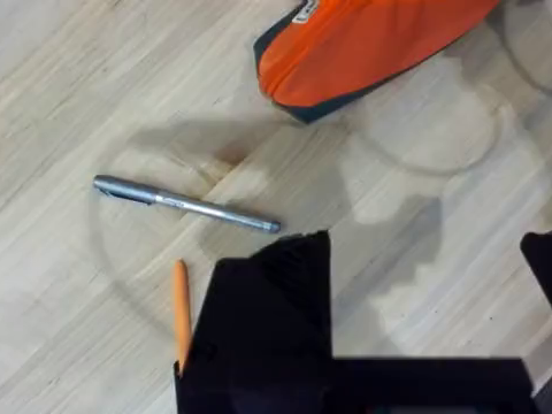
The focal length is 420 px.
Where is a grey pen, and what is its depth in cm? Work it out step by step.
Pixel: (117, 188)
Edges: (93, 181), (281, 227)
Span in pixels = √((281 − 93)² + (227 − 181)²) = 194 px
Actual span ≈ 14.3 cm
Depth = focal length × actual span ÷ span in pixels = 420 × 14.3 ÷ 194 = 31.0 cm
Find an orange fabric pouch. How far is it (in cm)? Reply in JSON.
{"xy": [342, 45], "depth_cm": 26.6}
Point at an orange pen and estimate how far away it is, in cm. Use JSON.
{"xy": [181, 294], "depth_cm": 32.9}
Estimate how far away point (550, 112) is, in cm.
39.4
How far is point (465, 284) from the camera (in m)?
0.390
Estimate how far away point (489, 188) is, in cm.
38.7
